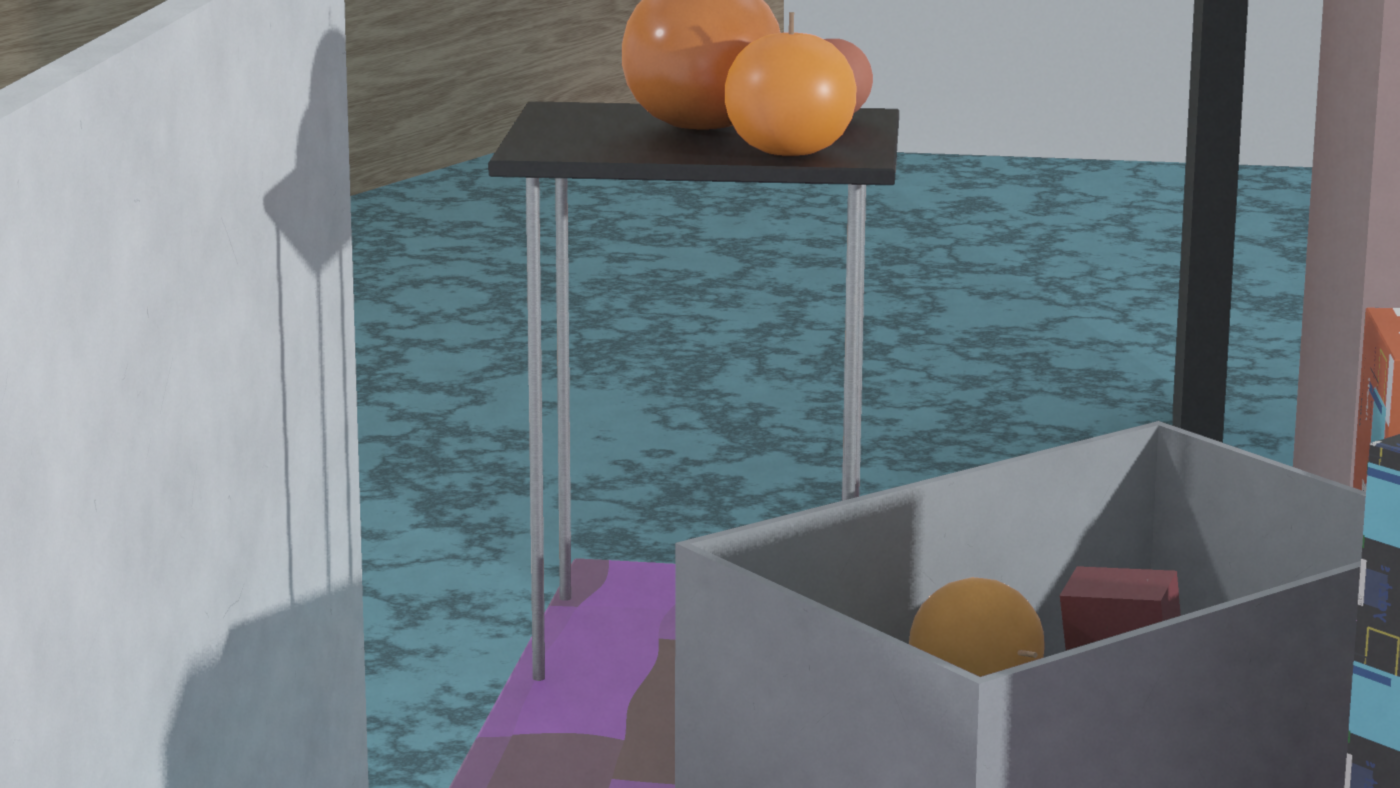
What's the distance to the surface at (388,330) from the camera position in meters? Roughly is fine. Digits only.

4.7

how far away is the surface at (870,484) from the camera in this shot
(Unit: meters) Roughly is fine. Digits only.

4.0

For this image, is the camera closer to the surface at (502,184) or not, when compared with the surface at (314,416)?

No

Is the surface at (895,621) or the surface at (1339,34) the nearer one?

surface at (895,621)

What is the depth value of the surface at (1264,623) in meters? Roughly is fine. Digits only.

1.3

